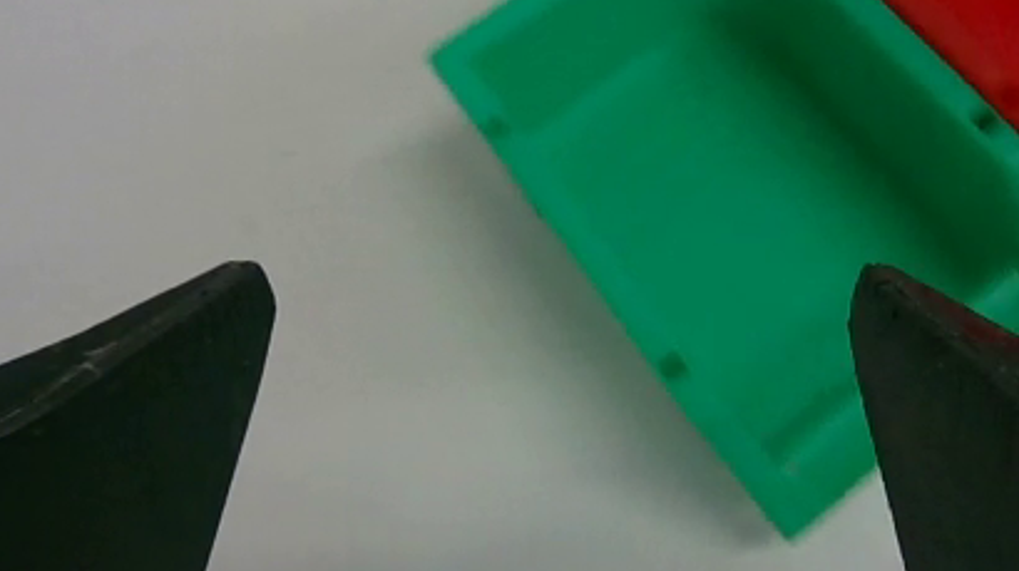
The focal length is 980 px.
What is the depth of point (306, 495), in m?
0.342
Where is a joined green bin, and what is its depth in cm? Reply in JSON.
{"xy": [704, 103], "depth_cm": 36.2}
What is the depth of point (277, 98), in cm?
39.9
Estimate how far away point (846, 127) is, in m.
0.345
